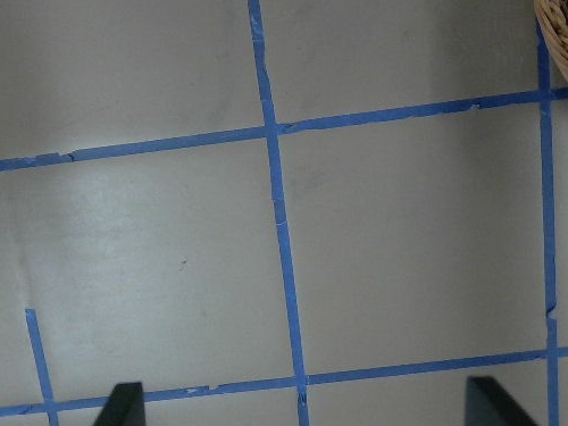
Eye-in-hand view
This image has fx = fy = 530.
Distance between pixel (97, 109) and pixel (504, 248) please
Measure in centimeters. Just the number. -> 38.4
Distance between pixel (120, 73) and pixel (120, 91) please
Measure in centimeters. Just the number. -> 1.5
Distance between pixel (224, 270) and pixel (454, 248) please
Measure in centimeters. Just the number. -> 21.0
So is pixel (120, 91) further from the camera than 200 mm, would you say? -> yes
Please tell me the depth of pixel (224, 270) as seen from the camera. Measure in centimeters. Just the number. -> 48.6
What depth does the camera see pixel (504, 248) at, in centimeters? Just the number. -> 48.5
